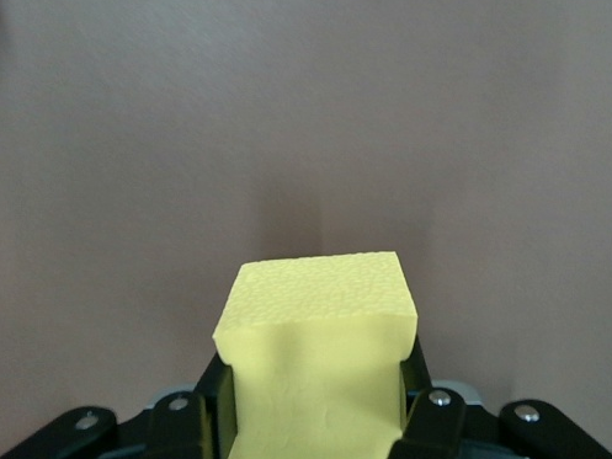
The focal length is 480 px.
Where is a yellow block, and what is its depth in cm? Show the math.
Pixel: (315, 334)
Opposite edges: (228, 364), (398, 364)
Size in pixels = 398 − 228 = 170 px
Real size ≈ 4.8 cm
Depth = focal length × real size / size in pixels = 480 × 4.8 / 170 = 13.6 cm
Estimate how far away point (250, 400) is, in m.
0.131
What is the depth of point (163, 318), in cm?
21.2
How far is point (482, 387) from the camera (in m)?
0.233
